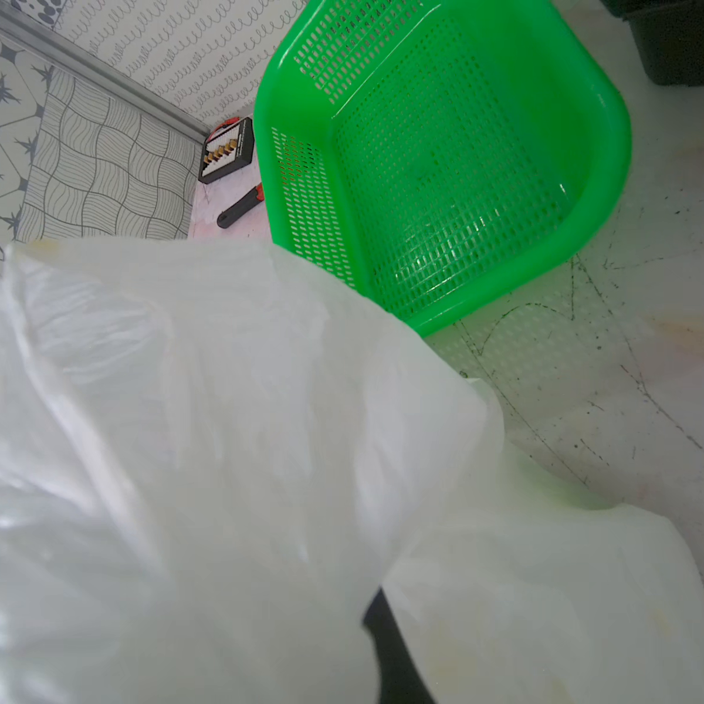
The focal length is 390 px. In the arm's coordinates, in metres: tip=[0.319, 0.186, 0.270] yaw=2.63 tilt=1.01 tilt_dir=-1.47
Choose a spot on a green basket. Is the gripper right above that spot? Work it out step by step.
Green basket: at (445, 130)
Going straight down, the gripper lands at: (569, 508)
Offset right in the image ≈ -0.052 m
Offset up in the image ≈ 0.321 m
Image right, in the arm's axes = (cos(yaw), sin(yaw)) = (cos(2.63), sin(2.63)) = (-0.872, 0.490)
Image up, in the arm's axes = (-sin(yaw), cos(yaw)) = (-0.490, -0.872)
Move = offset right * image right + offset up * image up = -0.052 * (-0.872, 0.490) + 0.321 * (-0.490, -0.872) = (-0.112, -0.305) m
New position = tip + move = (0.319, 0.186) + (-0.112, -0.305) = (0.207, -0.119) m
Length of the move = sqrt((-0.112)^2 + (-0.305)^2) = 0.325 m
Lined up (within 0.02 m)? 0.325 >= 0.02, so no
